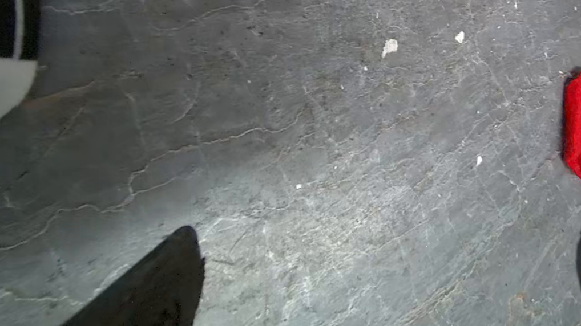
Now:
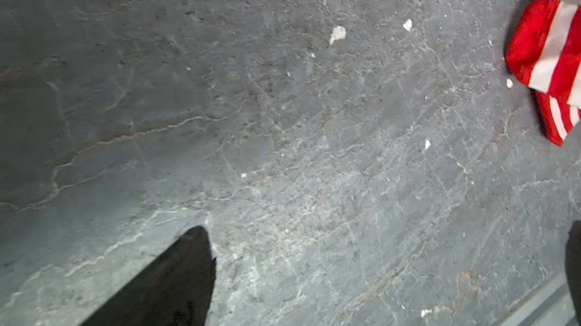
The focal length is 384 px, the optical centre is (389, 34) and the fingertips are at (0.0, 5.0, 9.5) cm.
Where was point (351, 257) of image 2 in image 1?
[402, 272]
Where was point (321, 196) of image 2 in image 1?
[372, 209]
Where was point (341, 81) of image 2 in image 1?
[392, 95]
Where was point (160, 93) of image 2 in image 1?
[223, 104]
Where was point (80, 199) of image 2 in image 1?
[152, 204]
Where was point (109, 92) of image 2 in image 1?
[178, 104]
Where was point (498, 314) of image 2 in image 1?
out of view
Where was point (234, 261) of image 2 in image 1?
[289, 271]
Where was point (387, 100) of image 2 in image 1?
[439, 114]
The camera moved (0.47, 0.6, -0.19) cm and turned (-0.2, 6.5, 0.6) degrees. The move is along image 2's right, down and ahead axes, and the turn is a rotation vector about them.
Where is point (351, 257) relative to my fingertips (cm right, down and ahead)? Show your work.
Same point in image 1: (402, 272)
Lens distortion: small
Corrected for the turn = (402, 272) rotated by (0.2, -6.5, -0.6) degrees = (361, 271)
Shift in y = 271 − 257 = 14 px
Pixels from centre = 271 − 34 = 237 px
Depth = (focal length × move down − pixels from centre × move ahead) / shift = (384 × 0.6 − 237 × (-0.19)) / 14 = (230.4 − (-45.03)) / 14 = 275.43 / 14 = 19.7 cm
Right of the camera ≈ -1.9 cm
Down from the camera ≈ 10.8 cm
Offset = (right, down, depth) − fingertips = (-1.9, 10.8, 19.7) − (0.0, 5.0, 9.5) = (-1.9, 5.8, 10.2) cm
Is that point where the fingertips would close? no
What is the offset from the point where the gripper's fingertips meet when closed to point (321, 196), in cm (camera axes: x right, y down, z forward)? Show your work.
Same point in image 1: (372, 209)
Lens distortion: small
Corrected for the turn = (372, 209) rotated by (0.2, -6.5, -0.6) degrees = (330, 210)
Shift in y = 210 − 196 = 14 px
Pixels from centre = 210 − 34 = 176 px
Depth = (focal length × move down − pixels from centre × move ahead) / shift = (384 × 0.6 − 176 × (-0.19)) / 14 = (230.4 − (-33.44)) / 14 = 263.84 / 14 = 18.8 cm
Right of the camera ≈ -3.4 cm
Down from the camera ≈ 7.4 cm
Offset = (right, down, depth) − fingertips = (-3.4, 7.4, 18.8) − (0.0, 5.0, 9.5) = (-3.4, 2.4, 9.3) cm
Is that point where the fingertips would close? no
